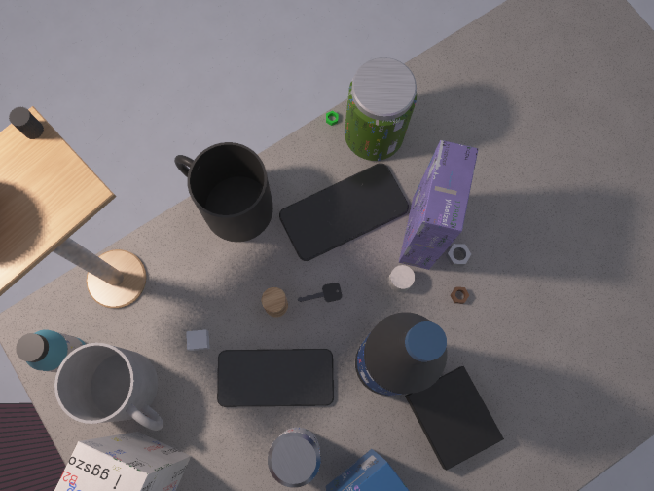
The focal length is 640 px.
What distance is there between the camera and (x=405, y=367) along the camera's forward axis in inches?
22.16

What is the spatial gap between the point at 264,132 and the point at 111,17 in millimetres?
529

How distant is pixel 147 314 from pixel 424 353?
1.403ft

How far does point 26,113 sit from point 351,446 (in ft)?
1.676

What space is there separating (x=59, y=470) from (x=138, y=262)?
668mm

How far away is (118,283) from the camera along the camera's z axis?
0.792m

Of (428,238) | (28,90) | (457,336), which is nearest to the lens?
(428,238)

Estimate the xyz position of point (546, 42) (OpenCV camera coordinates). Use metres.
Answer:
(0.303, -0.281, 0.899)

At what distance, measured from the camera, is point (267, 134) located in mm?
1616

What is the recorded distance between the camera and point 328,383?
776mm

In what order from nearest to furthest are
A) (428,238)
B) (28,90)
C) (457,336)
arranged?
1. (428,238)
2. (457,336)
3. (28,90)

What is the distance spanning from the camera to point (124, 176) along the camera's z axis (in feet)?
5.196

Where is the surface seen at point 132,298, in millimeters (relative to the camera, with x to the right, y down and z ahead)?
(-243, 66, 796)

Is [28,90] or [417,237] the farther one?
[28,90]

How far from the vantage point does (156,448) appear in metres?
0.707

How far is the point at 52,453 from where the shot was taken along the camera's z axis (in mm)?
1254

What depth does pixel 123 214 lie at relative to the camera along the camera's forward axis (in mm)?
1561

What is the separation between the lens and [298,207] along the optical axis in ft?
2.716

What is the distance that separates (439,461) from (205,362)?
30.3cm

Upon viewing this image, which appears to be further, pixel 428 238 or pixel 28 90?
pixel 28 90

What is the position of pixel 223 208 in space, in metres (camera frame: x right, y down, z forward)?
(-0.135, -0.047, 0.830)

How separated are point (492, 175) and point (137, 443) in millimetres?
546
